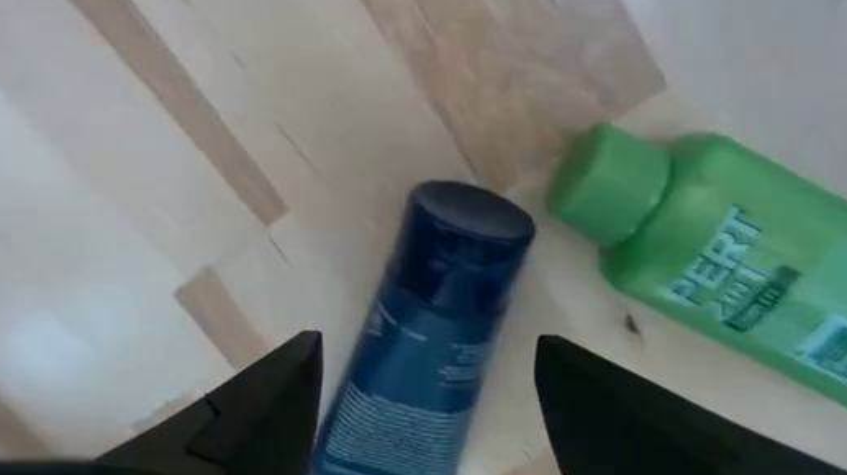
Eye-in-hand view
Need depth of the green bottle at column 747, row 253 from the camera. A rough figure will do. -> approximately 10 centimetres
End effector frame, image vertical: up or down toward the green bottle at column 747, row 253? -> up
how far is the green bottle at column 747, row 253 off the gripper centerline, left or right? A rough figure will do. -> 6 centimetres right
